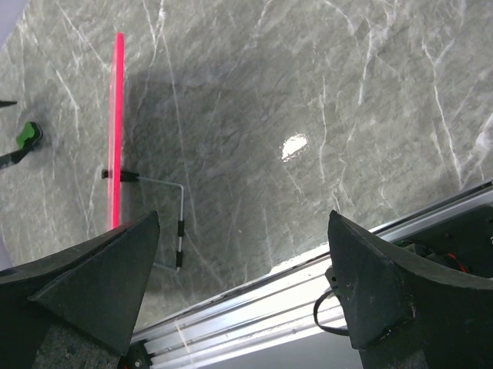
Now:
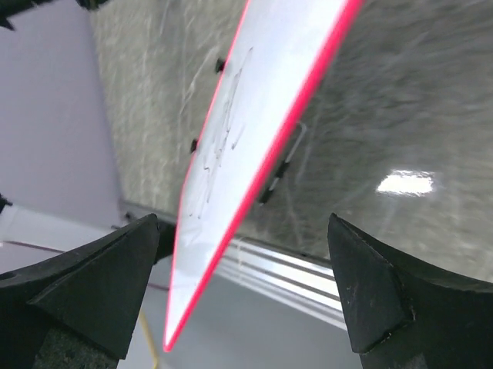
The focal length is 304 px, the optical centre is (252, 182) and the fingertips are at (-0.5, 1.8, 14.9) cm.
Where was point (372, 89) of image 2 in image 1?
[210, 137]
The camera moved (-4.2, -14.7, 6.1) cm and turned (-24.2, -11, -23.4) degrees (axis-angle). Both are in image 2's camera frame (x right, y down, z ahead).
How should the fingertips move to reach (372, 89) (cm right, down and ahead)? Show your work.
In image 1: (210, 137)
Lens distortion: small
Corrected for the turn = (210, 137) rotated by (24.2, 11, 23.4) degrees = (320, -12)
Disparity in y = -12 − 89 = -101 px
Pixels from centre = -12 − 182 = -194 px
Depth = (focal length × move down − pixels from centre × move ahead) ÷ disparity = (304 × (-14.7) − (-194) × 6.1) ÷ (-101) = (-4468.8 − (-1183.4)) ÷ (-101) = -3285.4 ÷ (-101) = 32.5 cm
Right of the camera ≈ 13.0 cm
Down from the camera ≈ -10.1 cm
Offset = (right, down, depth) − fingertips = (13.0, -10.1, 32.5) − (-0.5, 1.8, 14.9) = (13.5, -11.9, 17.6) cm
Would the fingertips close on that exact spot? no
